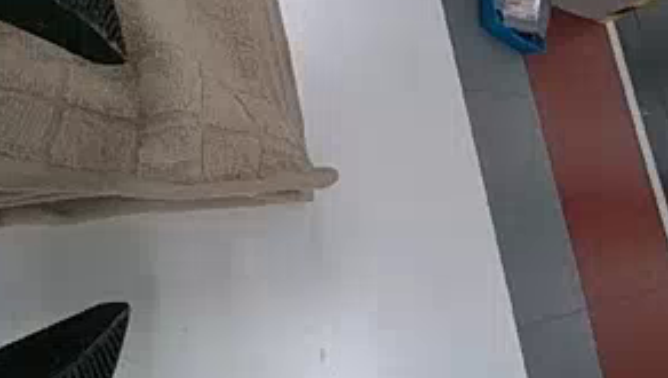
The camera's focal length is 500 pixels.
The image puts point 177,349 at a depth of 0.22 m.
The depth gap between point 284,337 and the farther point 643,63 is 2.51 m.
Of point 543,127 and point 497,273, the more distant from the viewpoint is point 543,127.
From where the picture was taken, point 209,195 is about 0.24 m away.
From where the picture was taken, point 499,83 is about 1.88 m away.
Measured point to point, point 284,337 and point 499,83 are 1.82 m apart.
